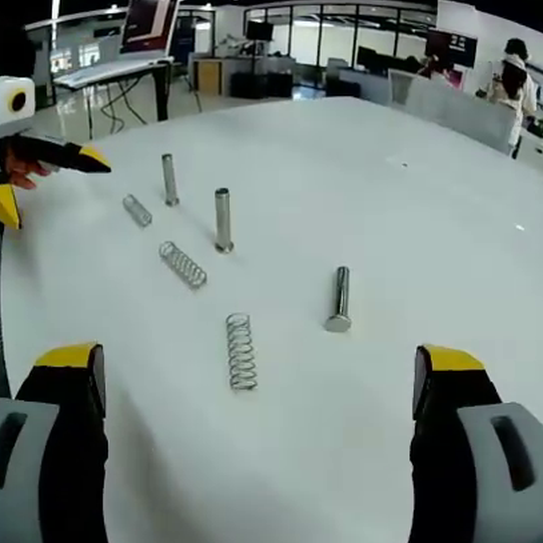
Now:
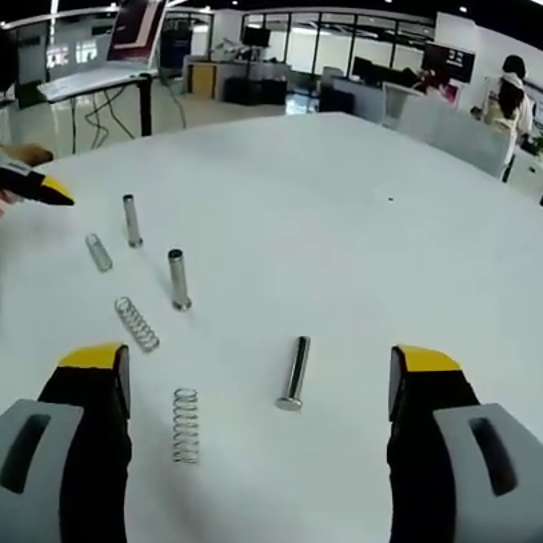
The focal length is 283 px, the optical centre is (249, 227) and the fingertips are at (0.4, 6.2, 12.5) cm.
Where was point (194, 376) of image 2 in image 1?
[243, 305]
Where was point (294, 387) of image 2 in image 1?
[340, 306]
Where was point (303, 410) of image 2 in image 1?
[351, 331]
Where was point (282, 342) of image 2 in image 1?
[322, 274]
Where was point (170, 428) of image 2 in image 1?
[225, 354]
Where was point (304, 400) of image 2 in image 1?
[351, 319]
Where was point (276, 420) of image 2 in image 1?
[326, 341]
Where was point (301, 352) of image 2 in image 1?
[342, 279]
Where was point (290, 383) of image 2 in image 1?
[336, 303]
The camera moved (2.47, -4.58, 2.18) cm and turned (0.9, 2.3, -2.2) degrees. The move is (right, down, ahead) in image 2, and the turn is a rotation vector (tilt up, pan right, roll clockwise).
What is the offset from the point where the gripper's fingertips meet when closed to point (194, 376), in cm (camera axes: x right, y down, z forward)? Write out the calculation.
In image 1: (243, 305)
Lens distortion: too large to triangulate
Depth by eye ~ 17.6 cm
Right of the camera ~ -3.9 cm
Down from the camera ~ 10.4 cm
From the fingertips = (right, down, depth) - fingertips = (-3.9, 10.4, 17.6) - (0.4, 6.2, 12.5) = (-4.3, 4.2, 5.1) cm
Between the fingers? no
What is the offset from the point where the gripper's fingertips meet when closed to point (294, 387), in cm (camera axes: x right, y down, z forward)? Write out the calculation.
In image 1: (340, 306)
Lens distortion: too large to triangulate
Depth by eye ~ 16.8 cm
Right of the camera ~ 3.0 cm
Down from the camera ~ 10.8 cm
From the fingertips = (right, down, depth) - fingertips = (3.0, 10.8, 16.8) - (0.4, 6.2, 12.5) = (2.6, 4.6, 4.3) cm
Between the fingers? no
